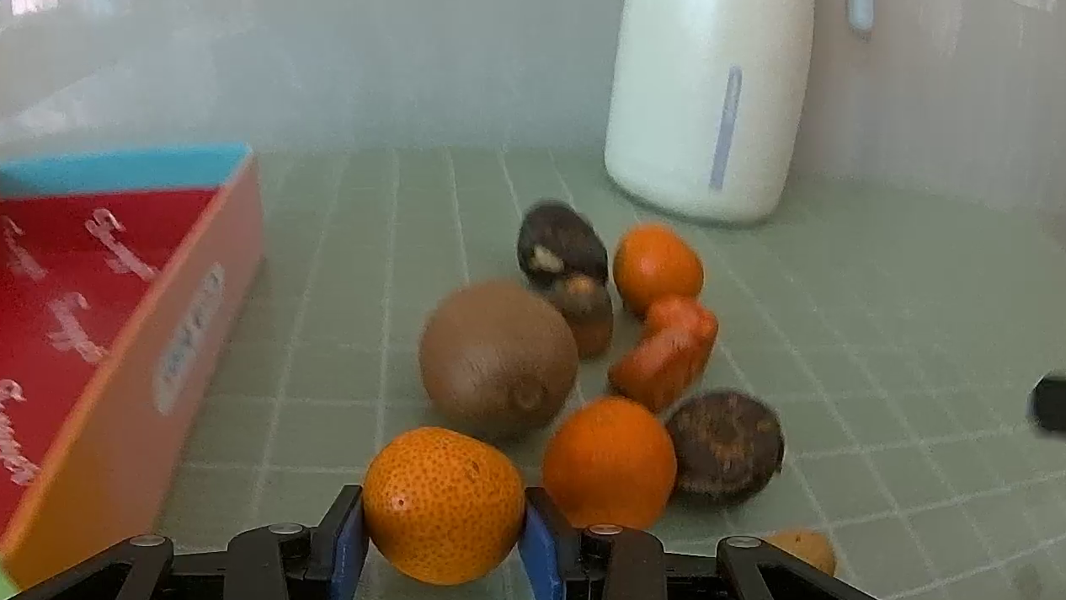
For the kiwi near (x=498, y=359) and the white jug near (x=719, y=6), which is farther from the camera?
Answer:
The white jug.
